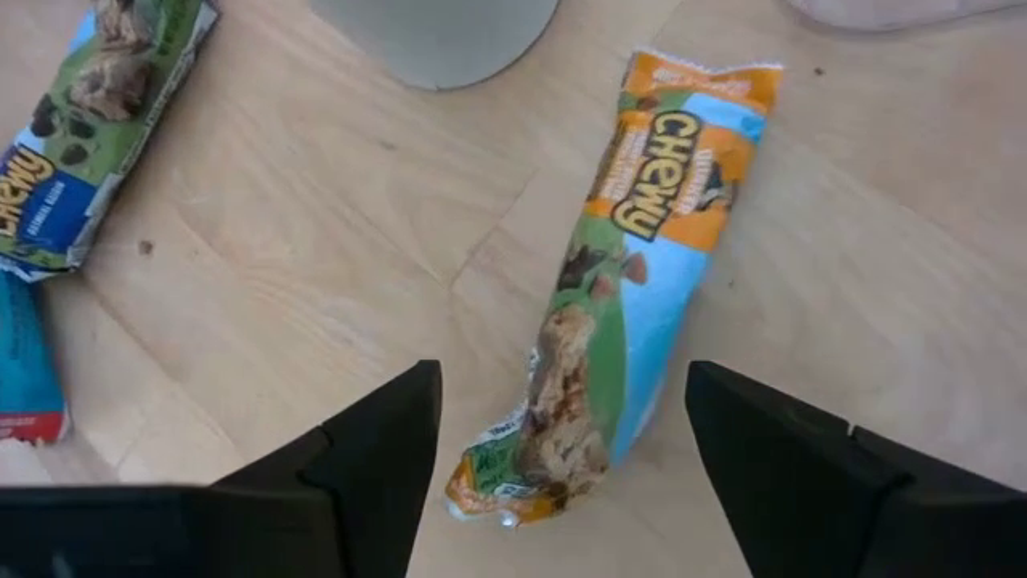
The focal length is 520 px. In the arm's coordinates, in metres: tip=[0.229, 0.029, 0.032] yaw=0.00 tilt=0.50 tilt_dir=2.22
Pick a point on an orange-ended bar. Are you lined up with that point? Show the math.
Orange-ended bar: pixel (623, 281)
Where the gripper would land: (581, 370)
Offset right in the image ≈ 0.010 m
Offset up in the image ≈ 0.022 m
Image right, in the arm's axes = (cos(yaw), sin(yaw)) = (cos(0.00), sin(0.00)) = (1.000, 0.000)
Image up, in the arm's axes = (-sin(yaw), cos(yaw)) = (0.000, 1.000)
Move = offset right × image right + offset up × image up = 0.010 × (1.000, 0.000) + 0.022 × (0.000, 1.000) = (0.010, 0.022) m
New position = tip + move = (0.229, 0.029) + (0.010, 0.022) = (0.239, 0.051) m
Distance to move = √(0.010² + 0.022²) = 0.024 m
Lined up (within 0.02 m)? 0.024 ≥ 0.02, so no
